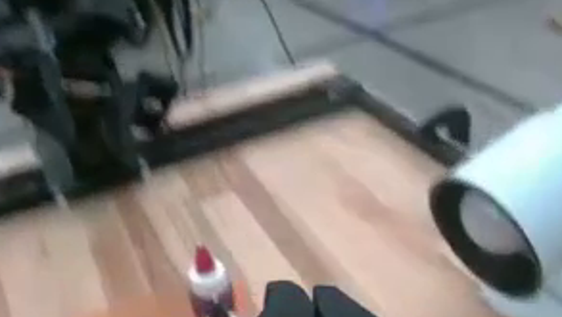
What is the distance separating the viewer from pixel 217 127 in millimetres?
843

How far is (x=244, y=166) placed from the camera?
30.61 inches

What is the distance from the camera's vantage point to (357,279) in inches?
22.67

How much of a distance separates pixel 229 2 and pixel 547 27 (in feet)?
6.63

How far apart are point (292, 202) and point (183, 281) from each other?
0.534 ft

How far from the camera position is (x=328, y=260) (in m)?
0.60

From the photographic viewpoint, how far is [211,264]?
455 millimetres

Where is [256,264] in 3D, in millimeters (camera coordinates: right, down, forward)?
(-25, 105, 611)

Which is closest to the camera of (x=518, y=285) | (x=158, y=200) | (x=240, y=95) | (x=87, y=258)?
(x=518, y=285)

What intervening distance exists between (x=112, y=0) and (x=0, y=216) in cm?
33.7

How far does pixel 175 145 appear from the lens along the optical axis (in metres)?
0.81

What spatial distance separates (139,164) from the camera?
30.63 inches

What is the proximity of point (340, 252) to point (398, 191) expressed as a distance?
4.81 inches

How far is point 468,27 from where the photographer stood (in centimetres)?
348.7

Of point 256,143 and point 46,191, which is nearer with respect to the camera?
point 46,191

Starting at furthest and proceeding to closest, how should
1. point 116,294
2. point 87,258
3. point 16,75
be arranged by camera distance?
point 87,258
point 116,294
point 16,75

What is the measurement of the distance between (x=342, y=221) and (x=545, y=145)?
9.89 inches

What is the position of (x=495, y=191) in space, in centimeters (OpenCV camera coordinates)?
(14.5, 2.3, 42.9)

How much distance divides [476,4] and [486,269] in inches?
141.53

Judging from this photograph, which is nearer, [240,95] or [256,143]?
[256,143]

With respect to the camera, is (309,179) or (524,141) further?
(309,179)

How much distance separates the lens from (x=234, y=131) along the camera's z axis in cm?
83.2

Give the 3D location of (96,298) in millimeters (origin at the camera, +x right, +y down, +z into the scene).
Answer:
(-179, 136, 589)
